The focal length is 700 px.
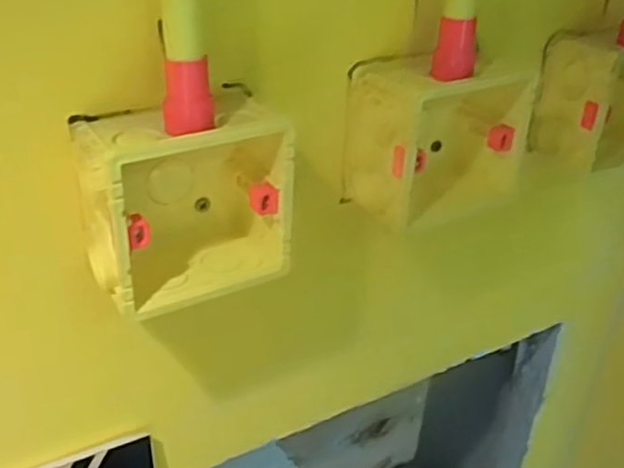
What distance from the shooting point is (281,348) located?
1.449 ft

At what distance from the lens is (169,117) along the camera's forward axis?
0.295 m

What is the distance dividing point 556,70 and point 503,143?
91 millimetres

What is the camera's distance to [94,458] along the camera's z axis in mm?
389

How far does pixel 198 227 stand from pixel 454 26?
0.168 m

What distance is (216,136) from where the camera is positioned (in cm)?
29.9

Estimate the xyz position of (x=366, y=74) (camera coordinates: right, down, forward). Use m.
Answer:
(0.029, -0.085, 0.372)

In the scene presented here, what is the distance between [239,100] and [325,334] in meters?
0.182

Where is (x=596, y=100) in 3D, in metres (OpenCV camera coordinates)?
(0.174, -0.082, 0.433)

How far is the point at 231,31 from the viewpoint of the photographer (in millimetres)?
324

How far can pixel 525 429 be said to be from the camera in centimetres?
67.4

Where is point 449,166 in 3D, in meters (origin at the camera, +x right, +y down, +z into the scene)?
(0.085, -0.042, 0.438)

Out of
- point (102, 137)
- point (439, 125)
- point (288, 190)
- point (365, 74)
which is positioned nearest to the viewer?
point (102, 137)

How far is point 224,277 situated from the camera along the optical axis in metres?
0.340

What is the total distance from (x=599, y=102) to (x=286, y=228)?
8.86 inches

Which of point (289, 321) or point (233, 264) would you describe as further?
point (289, 321)

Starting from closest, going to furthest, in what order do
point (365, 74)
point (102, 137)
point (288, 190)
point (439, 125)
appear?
point (102, 137) → point (288, 190) → point (365, 74) → point (439, 125)

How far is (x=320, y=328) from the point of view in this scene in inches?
17.66

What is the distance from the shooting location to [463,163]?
437 millimetres

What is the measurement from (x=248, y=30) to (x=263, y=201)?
0.268 feet

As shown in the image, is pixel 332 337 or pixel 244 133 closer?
pixel 244 133

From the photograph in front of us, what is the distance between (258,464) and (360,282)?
0.598ft

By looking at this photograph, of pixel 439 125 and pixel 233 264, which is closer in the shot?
pixel 233 264
